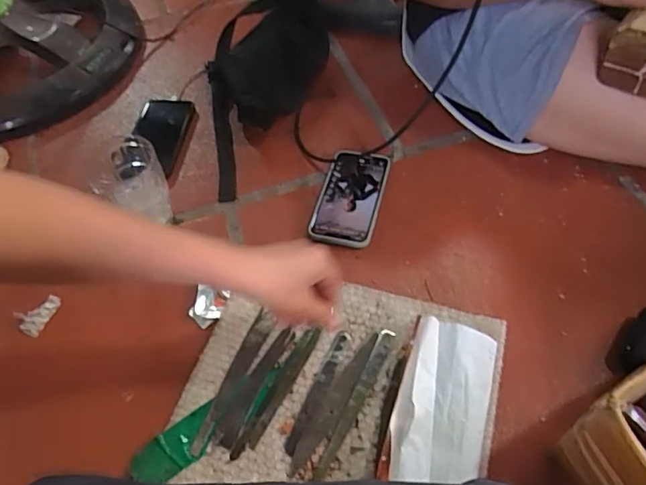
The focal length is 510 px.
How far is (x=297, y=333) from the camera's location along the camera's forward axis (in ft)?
1.849

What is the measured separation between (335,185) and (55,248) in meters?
0.393

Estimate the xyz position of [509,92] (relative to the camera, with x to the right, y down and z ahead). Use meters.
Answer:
(0.236, -0.190, 0.650)

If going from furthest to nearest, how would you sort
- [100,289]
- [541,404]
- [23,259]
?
[100,289] > [541,404] > [23,259]

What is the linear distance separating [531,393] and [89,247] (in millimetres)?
425

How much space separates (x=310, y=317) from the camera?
45.7cm

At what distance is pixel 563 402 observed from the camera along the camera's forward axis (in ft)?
1.637

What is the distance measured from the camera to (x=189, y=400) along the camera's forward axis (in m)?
0.527

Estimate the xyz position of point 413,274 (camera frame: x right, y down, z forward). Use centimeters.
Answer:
(10.6, 3.8, 60.1)

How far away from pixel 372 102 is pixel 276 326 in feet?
1.284

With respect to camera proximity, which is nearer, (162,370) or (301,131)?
(162,370)

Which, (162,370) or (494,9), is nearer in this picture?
(162,370)

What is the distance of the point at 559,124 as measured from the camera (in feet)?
2.103

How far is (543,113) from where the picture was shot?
634 mm

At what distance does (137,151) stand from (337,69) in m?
0.366

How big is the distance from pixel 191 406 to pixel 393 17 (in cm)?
68.5

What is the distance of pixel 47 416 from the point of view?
1.718ft

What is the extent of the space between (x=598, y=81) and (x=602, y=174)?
0.144 m

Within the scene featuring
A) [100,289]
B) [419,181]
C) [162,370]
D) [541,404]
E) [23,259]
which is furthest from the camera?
[419,181]

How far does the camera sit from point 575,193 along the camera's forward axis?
2.156 feet

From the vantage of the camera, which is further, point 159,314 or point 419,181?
point 419,181

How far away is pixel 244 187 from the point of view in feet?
2.309

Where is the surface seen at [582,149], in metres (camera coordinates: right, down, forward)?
(0.335, -0.120, 0.665)
